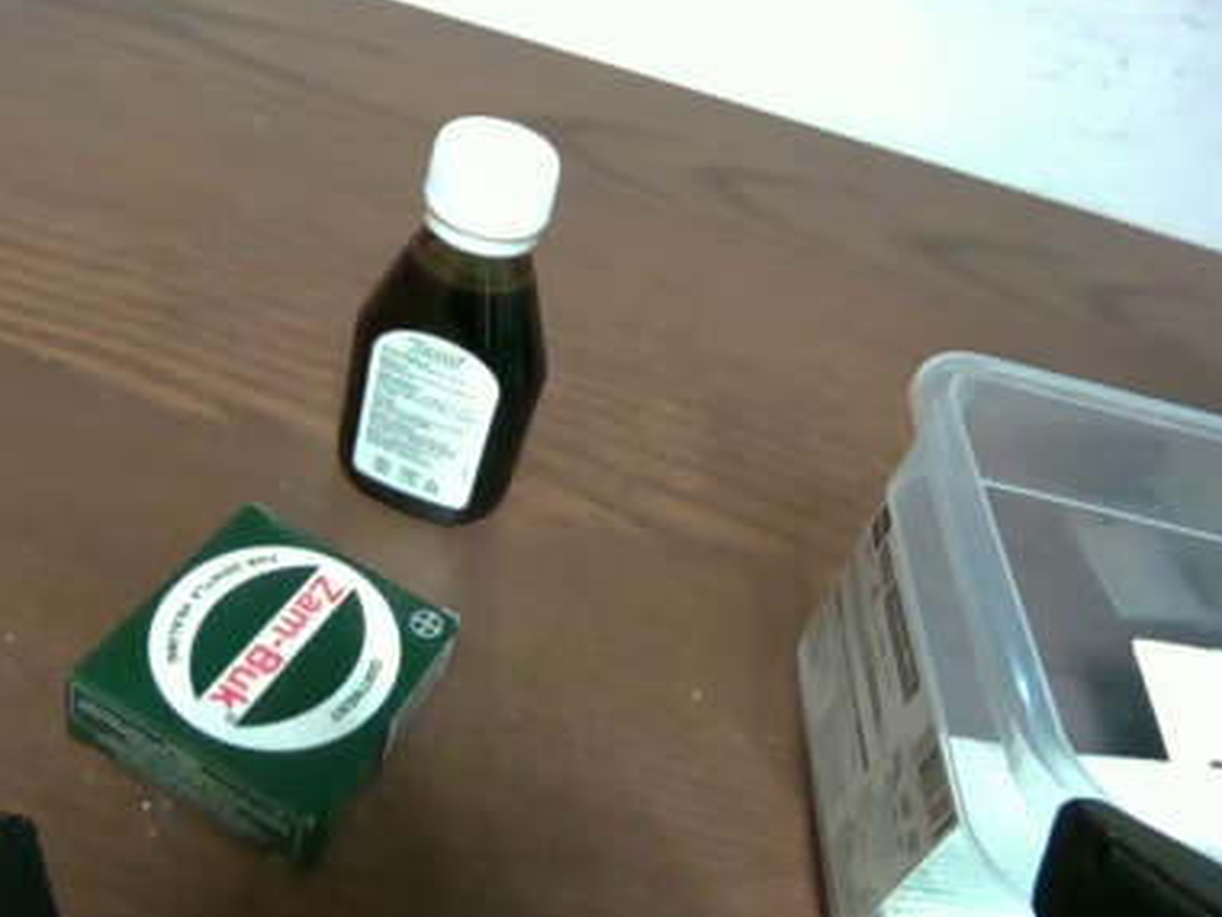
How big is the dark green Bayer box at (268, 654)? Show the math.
True size: about 6.5 cm
Edge pixels: (184, 799), (328, 551)
Size in pixels = sqrt((328 - 184)^2 + (799 - 551)^2) = 287 px
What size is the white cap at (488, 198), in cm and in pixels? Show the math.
True size: about 3.3 cm
Edge pixels: (477, 253), (504, 121)
Size in pixels = sqrt((504 - 477)^2 + (253 - 121)^2) = 135 px
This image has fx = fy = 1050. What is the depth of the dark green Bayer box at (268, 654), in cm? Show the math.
Distance = focal length * true size / size in pixels = 1050 * 6.5 / 287 = 23.8 cm
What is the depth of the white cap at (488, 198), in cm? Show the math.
Distance = focal length * true size / size in pixels = 1050 * 3.3 / 135 = 25.7 cm
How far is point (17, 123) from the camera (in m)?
0.401
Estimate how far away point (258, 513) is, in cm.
26.3
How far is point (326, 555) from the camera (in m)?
0.257
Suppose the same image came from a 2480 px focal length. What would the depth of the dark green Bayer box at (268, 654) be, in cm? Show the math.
Distance = focal length * true size / size in pixels = 2480 * 6.5 / 287 = 56.2 cm
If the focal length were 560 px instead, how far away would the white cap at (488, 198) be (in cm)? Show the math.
Distance = focal length * true size / size in pixels = 560 * 3.3 / 135 = 13.7 cm
